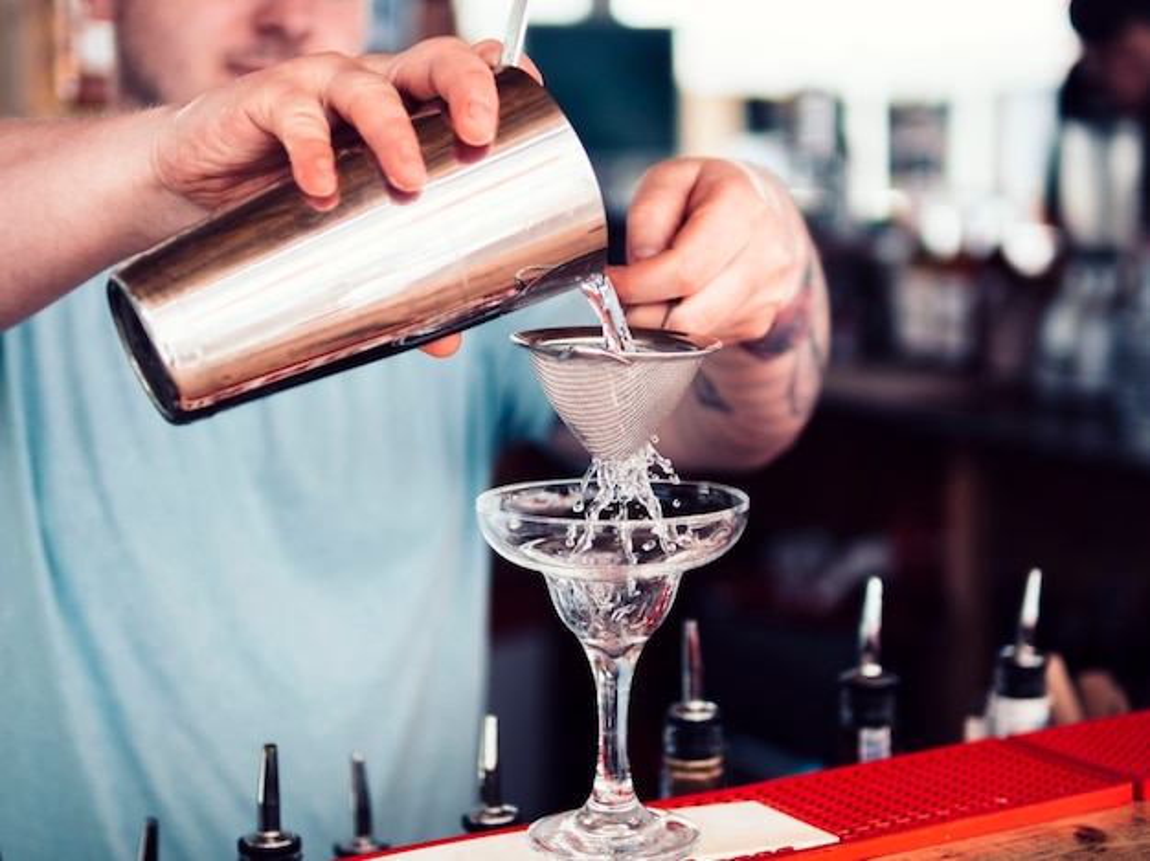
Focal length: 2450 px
From this vantage point, how far off is the point at 386,322?
1. 885 millimetres 2. 583 millimetres
Answer:
1
Identify the one closer to the camera: the conical mesh strainer or the point at 32,390.
1. the point at 32,390 2. the conical mesh strainer
Answer:
2
Say which is nearer to the lens: the liquor bottle at 868,691 or the stainless steel cocktail shaker.
1. the stainless steel cocktail shaker 2. the liquor bottle
Answer:
1
Please tell me whether the point at 138,129 or the point at 261,661 is farther from the camera.
1. the point at 138,129 2. the point at 261,661
Answer:
2
